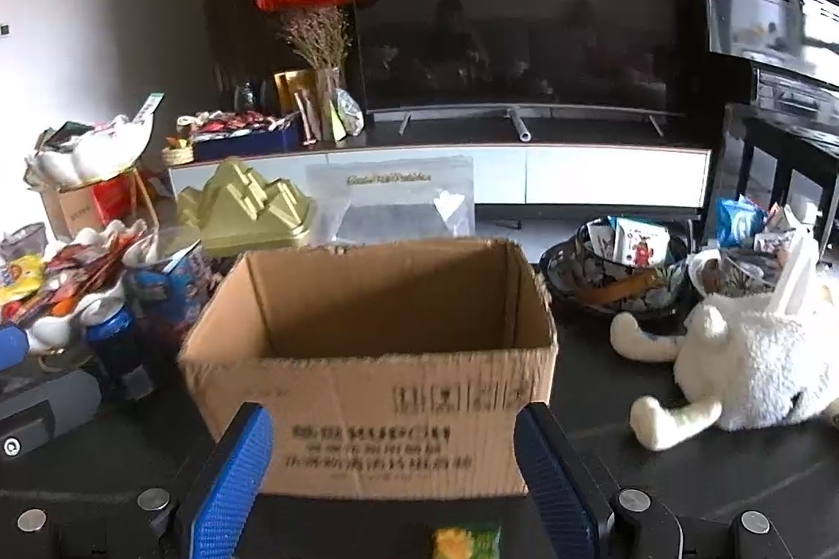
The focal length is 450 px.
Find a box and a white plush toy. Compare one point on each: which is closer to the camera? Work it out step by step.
Box: at (393, 365), depth ≈ 25.0 cm
White plush toy: at (776, 359), depth ≈ 28.3 cm
Comparison: 25.0 < 28.3
Closer: box
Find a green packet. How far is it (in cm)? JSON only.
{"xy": [466, 554], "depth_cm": 27.2}
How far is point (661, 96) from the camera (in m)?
1.395
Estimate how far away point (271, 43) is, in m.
1.574
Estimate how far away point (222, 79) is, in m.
1.693
